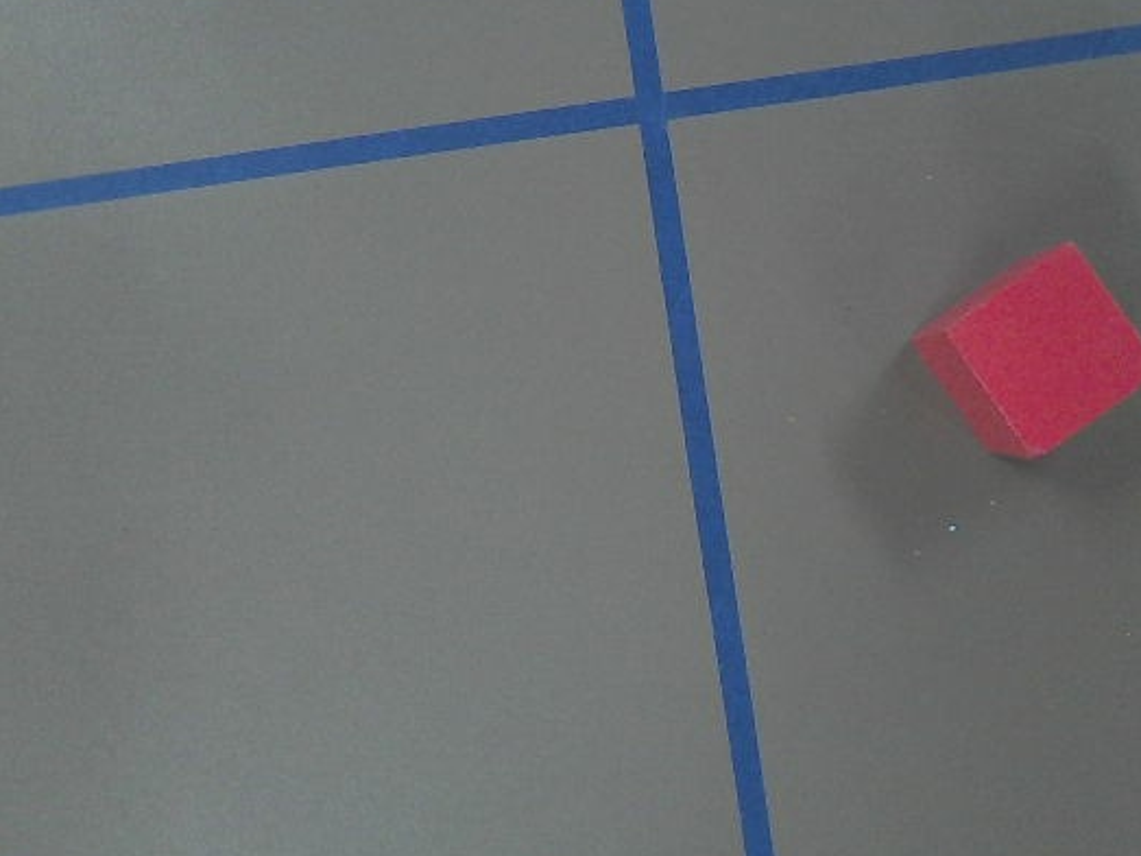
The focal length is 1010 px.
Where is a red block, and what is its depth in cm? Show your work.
Location: (1039, 350)
Edge pixels: (960, 408), (1113, 300)
Size in pixels = √((1113 - 960)² + (408 - 300)²) = 187 px
Physical size ≈ 6.0 cm
Depth = focal length × physical size / size in pixels = 1010 × 6.0 / 187 = 32.4 cm
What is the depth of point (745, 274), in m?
0.362
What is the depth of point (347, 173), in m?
0.361
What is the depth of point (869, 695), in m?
0.359
